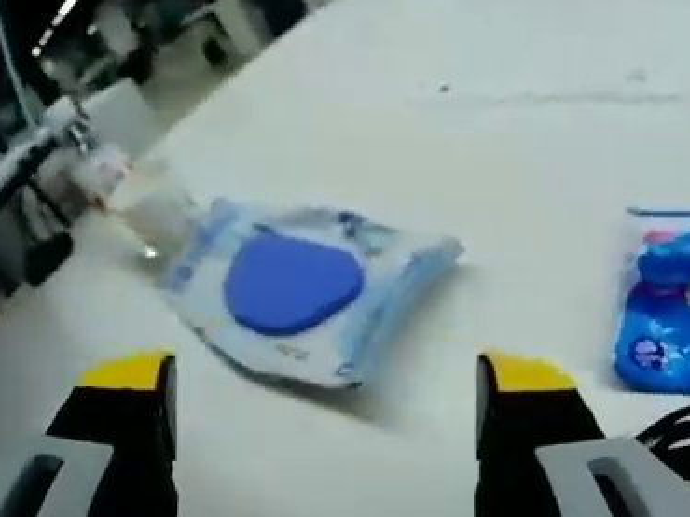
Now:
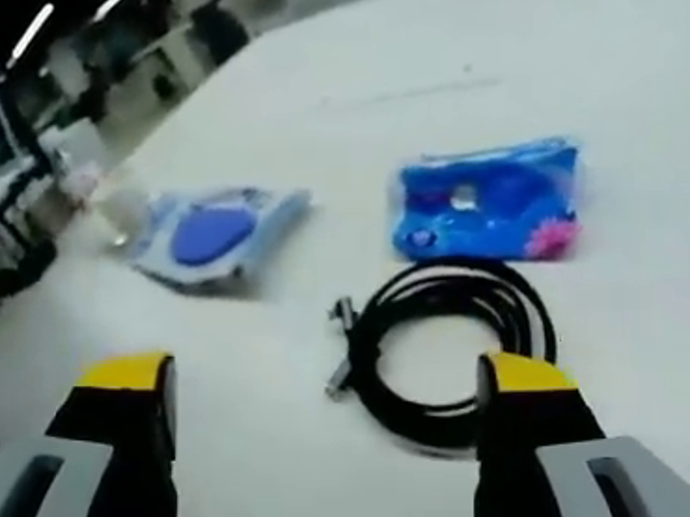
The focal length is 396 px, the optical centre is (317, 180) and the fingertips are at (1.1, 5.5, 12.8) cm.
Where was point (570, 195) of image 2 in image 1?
out of view
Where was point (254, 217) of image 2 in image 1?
[363, 268]
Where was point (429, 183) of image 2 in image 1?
[671, 270]
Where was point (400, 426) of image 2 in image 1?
out of view
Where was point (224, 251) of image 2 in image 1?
[317, 321]
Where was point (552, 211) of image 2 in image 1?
out of view
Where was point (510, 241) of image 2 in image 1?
out of view
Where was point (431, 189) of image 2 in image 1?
[671, 278]
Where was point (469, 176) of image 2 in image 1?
out of view
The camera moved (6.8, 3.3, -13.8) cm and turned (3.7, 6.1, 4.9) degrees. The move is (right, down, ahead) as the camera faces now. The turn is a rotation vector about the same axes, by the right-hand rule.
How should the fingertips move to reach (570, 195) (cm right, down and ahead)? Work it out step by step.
Same point in image 1: out of view, so can't triangulate
Estimated depth ≈ 21.5 cm
Right of the camera ≈ 16.2 cm
Down from the camera ≈ 0.9 cm
From the fingertips = (right, down, depth) - fingertips = (16.2, 0.9, 21.5) - (1.1, 5.5, 12.8) = (15.1, -4.6, 8.7) cm
Between the fingers? no
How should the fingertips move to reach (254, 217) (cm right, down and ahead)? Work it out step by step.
Same point in image 1: (363, 268)
Lens distortion: small
With the camera's turn undone = (363, 268) rotated by (-3.7, -6.1, -4.9) degrees = (330, 292)
Shift in x = 330 - 254 = 76 px
Pixels from centre = 330 - 317 = 13 px
Depth = (focal length · move right - pixels from centre · move ahead) / shift = (396 · 6.8 - 13 · (-13.8)) / 76 = (2692.8 - (-179.4)) / 76 = 2872.2 / 76 = 37.8 cm
Right of the camera = (x - centre x) · depth / focal length = (254 - 317) · 37.8 / 396 = -6.0 cm
Down from the camera = (y - centre y) · depth / focal length = (217 - 180) · 37.8 / 396 = 3.5 cm
From the fingertips = (right, down, depth) - fingertips = (-6.0, 3.5, 37.8) - (1.1, 5.5, 12.8) = (-7.1, -2.0, 25.0) cm
Between the fingers? no
